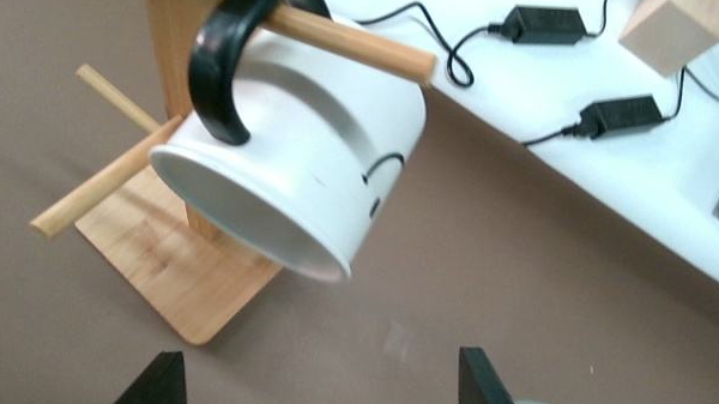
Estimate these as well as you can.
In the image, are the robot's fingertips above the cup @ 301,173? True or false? False
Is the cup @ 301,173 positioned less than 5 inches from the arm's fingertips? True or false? True
